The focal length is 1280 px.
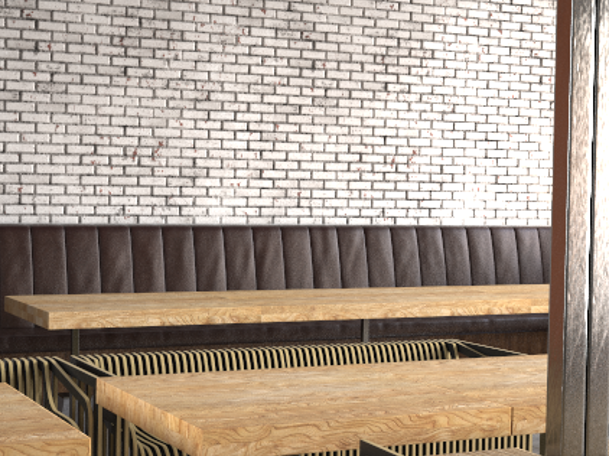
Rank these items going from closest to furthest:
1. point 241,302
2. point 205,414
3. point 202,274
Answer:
point 205,414 < point 241,302 < point 202,274

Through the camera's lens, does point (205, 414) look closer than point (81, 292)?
Yes

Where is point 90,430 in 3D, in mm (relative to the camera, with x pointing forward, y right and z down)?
(4530, -755, 715)

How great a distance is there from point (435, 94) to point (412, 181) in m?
0.71

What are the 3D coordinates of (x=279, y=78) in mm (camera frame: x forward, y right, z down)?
(9412, -184, -1097)

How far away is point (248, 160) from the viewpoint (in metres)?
9.33

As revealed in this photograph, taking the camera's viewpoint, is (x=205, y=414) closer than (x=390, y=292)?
Yes

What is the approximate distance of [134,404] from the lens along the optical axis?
3963mm

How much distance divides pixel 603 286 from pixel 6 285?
22.0 ft

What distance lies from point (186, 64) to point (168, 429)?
569 cm

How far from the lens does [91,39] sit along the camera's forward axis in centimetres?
880

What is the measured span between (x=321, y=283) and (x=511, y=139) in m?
2.31

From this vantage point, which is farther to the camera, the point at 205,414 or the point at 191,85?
the point at 191,85

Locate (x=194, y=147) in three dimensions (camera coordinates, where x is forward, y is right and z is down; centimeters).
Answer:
(915, -79, -57)

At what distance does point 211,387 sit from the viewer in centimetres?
416

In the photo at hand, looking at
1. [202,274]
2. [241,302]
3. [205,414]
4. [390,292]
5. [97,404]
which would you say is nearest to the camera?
[205,414]

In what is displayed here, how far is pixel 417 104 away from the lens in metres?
9.92

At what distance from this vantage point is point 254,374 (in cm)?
447

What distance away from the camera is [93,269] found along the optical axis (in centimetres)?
832

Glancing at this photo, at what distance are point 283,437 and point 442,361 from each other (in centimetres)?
146

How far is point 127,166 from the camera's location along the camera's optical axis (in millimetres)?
8945

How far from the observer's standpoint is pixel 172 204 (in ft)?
29.8

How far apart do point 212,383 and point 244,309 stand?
2.70 meters
